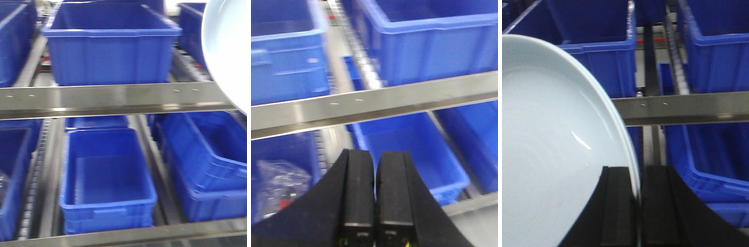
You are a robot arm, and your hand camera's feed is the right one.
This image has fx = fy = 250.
Of the spot at (645, 217) and the spot at (509, 215), the one sitting further away is the spot at (509, 215).
From the camera's viewpoint, the closer of the spot at (644, 214) and the pale plate at pixel (533, 149) is the spot at (644, 214).
Looking at the spot at (571, 51) and the spot at (532, 236), the one further back is the spot at (571, 51).
The distance between the lens and the spot at (572, 231) is 0.077 metres.
The distance from the camera to the spot at (570, 82) comes out to 0.143 metres.
